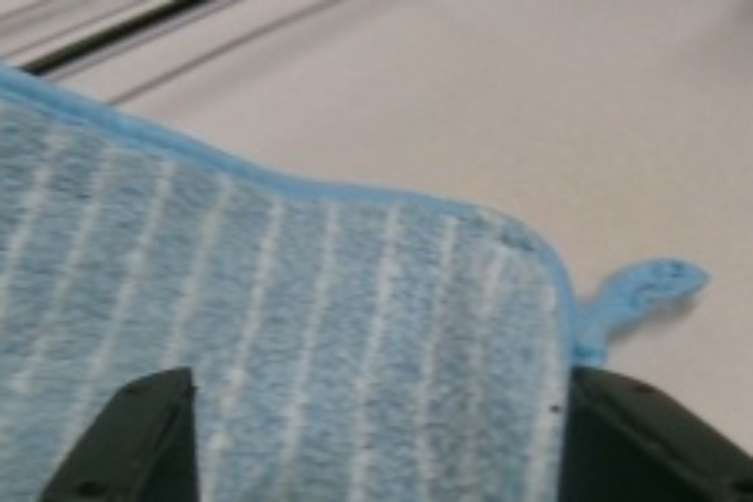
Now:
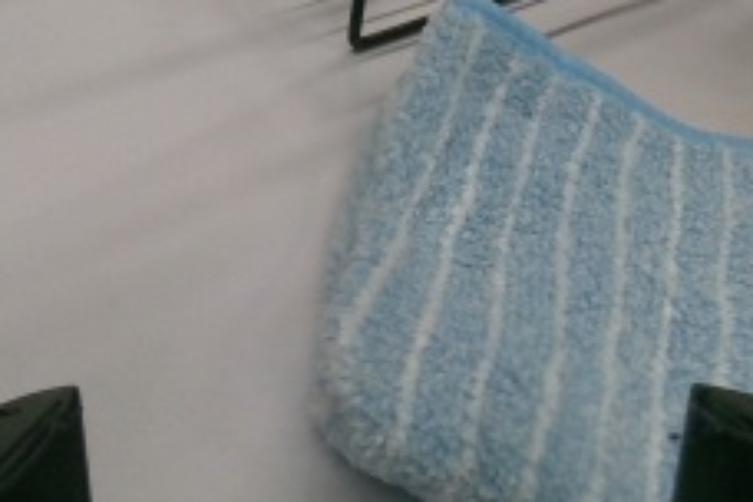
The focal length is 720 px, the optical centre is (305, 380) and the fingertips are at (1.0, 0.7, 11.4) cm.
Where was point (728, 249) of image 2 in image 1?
[314, 339]
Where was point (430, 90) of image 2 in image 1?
out of view
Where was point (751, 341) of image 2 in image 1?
[315, 465]
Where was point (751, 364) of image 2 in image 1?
[313, 497]
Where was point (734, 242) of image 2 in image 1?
[322, 329]
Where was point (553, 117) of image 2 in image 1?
[114, 196]
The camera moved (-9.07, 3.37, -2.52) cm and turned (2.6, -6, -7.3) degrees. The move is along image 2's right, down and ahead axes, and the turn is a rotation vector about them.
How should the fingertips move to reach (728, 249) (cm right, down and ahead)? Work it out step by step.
In image 1: (314, 339)
Lens distortion: small
With the camera's turn undone = (314, 339) rotated by (-2.6, 6, 7.3) degrees = (393, 378)
Disparity in x = 393 - 728 = -335 px
Pixels from centre = 393 - 305 = 88 px
Depth = (focal length * move right - pixels from centre * move ahead) / disparity = (720 * (-9.07) - 88 * (-2.52)) / (-335) = (-6530.4 - (-221.76)) / (-335) = -6308.64 / (-335) = 18.8 cm
Right of the camera ~ 11.2 cm
Down from the camera ~ -3.5 cm
Offset = (right, down, depth) - fingertips = (11.2, -3.5, 18.8) - (1.0, 0.7, 11.4) = (10.2, -4.2, 7.4) cm
Between the fingers? no
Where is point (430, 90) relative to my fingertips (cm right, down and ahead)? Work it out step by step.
In image 1: out of view, so can't triangulate
Depth ~ 20.1 cm
Right of the camera = (x - centre x) * depth / focal length = (430 - 305) * 20.1 / 720 = 3.5 cm
Down from the camera = (y - centre y) * depth / focal length = (90 - 380) * 20.1 / 720 = -8.1 cm
Offset = (right, down, depth) - fingertips = (3.5, -8.1, 20.1) - (1.0, 0.7, 11.4) = (2.5, -8.8, 8.7) cm
Between the fingers? no
